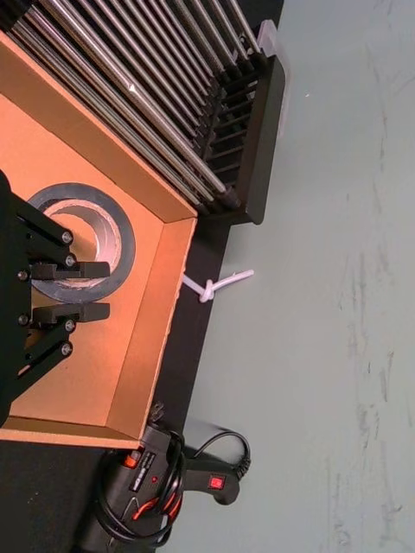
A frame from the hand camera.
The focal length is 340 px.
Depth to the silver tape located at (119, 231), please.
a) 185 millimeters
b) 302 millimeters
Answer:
a
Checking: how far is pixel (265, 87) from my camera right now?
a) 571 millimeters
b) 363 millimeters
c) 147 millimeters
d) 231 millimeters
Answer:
b
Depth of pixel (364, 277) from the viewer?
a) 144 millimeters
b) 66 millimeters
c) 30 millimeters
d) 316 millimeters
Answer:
d
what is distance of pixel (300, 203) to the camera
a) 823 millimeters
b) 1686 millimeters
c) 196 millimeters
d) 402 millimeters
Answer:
d
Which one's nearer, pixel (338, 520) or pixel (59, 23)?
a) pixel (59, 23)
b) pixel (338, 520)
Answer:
a
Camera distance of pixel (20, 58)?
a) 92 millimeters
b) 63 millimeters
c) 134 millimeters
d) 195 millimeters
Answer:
d
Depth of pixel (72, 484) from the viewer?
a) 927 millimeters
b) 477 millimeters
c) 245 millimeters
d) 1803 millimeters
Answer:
c
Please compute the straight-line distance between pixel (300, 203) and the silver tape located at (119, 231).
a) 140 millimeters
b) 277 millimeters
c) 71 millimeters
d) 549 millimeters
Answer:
b
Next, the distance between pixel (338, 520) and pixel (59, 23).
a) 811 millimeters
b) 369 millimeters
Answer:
b
